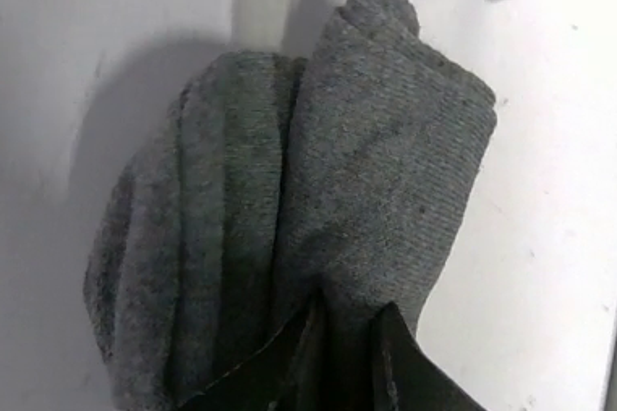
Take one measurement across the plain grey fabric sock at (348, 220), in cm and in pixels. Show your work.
True span ≈ 3.9 cm
Edge pixels: (282, 197), (447, 255)
Span in the image = sqrt((447 - 282)^2 + (255 - 197)^2) = 175 px
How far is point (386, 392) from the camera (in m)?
0.091
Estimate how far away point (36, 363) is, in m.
0.129
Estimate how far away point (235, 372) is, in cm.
9.7
